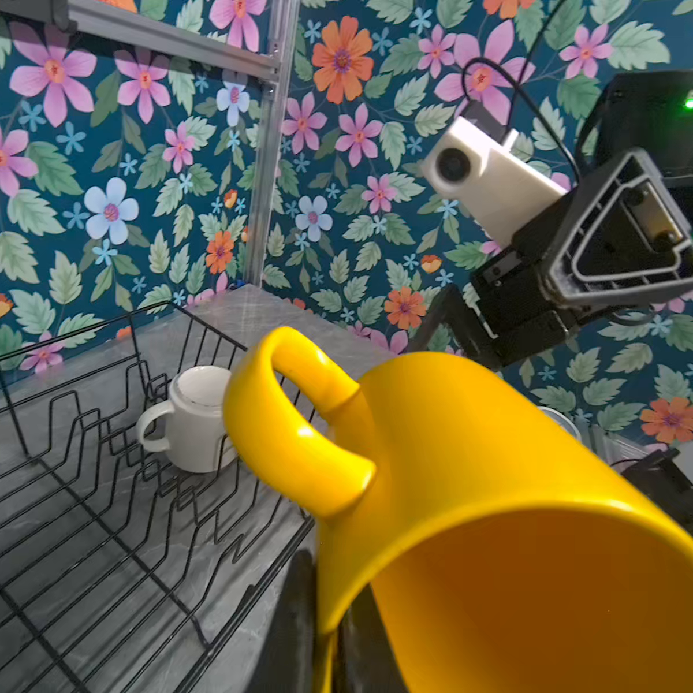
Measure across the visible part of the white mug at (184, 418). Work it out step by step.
True span ≈ 10.1 cm
Edges: (181, 373), (188, 471)
Span in the image = √((188 - 181)² + (471 - 373)²) = 98 px
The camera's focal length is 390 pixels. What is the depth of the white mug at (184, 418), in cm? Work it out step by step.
Depth = focal length × true span / span in the image = 390 × 10.1 / 98 = 40.2 cm
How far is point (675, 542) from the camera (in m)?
0.065
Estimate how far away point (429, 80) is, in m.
0.641
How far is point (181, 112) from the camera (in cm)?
59.9
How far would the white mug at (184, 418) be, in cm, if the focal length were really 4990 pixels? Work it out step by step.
Depth = focal length × true span / span in the image = 4990 × 10.1 / 98 = 514.3 cm
